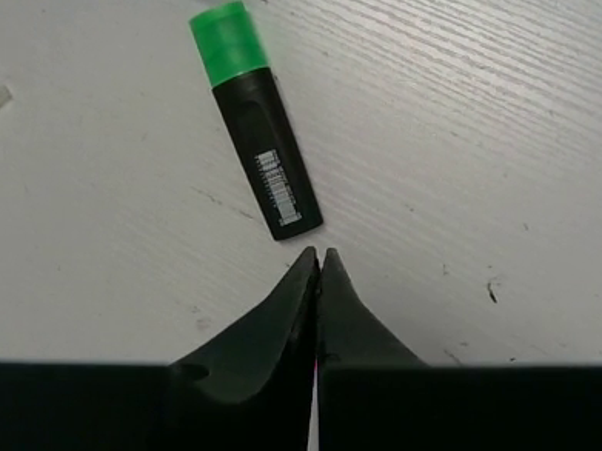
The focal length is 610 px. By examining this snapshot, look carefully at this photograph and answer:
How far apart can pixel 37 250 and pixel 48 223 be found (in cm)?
1.4

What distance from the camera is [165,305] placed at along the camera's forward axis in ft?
0.965

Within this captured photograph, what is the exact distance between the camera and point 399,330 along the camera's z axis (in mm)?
269

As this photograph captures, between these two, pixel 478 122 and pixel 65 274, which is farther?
pixel 65 274

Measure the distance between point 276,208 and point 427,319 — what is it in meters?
0.082

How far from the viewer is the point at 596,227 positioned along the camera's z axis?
245 mm

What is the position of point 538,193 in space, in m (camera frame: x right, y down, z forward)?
(0.101, -0.014, 0.249)

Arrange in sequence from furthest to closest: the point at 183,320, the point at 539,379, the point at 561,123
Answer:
1. the point at 183,320
2. the point at 561,123
3. the point at 539,379

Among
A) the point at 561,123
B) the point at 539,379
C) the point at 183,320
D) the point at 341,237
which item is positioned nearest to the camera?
the point at 539,379

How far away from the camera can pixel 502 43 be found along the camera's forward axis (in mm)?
247

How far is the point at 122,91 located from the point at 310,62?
9.1 cm

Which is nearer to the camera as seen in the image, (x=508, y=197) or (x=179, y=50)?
(x=508, y=197)

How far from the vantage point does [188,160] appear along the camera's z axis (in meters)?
0.284

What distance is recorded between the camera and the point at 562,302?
25.2 cm

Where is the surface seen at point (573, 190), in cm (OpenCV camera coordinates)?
(11.5, -1.5, 24.6)

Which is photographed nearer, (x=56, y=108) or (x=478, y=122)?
(x=478, y=122)

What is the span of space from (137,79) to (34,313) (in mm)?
127

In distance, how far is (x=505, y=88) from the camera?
0.814ft

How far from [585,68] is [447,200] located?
8.0cm

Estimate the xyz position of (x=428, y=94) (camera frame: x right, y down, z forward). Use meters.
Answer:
(0.055, -0.057, 0.256)

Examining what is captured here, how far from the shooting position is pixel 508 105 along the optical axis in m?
0.249

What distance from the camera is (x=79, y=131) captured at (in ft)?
0.969

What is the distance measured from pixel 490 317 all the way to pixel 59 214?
209 millimetres
